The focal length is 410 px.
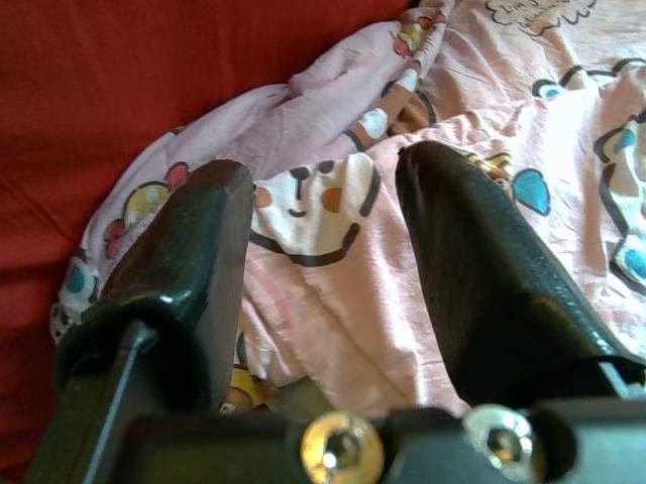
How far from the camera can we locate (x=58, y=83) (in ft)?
1.026

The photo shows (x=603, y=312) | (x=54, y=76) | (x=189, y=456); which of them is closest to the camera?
(x=189, y=456)

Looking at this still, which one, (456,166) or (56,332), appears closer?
(456,166)

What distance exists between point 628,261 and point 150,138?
0.515m

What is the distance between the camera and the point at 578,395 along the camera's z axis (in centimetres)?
6.4

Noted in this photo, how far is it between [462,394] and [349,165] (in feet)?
1.057

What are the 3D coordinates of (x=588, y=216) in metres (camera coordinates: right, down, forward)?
(0.267, -0.024, 0.399)

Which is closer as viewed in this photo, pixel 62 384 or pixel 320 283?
pixel 62 384

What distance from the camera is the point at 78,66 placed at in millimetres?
318

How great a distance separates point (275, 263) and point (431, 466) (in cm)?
32.8

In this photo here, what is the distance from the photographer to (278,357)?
0.361m

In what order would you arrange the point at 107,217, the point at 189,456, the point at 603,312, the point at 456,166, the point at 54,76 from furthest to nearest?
the point at 107,217, the point at 603,312, the point at 54,76, the point at 456,166, the point at 189,456

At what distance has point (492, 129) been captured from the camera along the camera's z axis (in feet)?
1.377

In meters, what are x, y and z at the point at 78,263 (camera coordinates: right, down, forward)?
(-0.254, 0.025, 0.420)

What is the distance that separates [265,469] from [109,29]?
371mm

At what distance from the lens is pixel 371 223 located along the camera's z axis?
35.6 cm

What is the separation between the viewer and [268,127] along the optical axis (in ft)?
1.493

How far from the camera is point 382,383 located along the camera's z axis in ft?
1.119

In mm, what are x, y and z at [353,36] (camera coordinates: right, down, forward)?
(46, -285, 561)

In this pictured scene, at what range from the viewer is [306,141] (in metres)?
0.456

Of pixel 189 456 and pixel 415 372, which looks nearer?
pixel 189 456

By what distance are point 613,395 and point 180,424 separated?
0.062 metres

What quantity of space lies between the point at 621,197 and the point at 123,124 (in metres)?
0.505
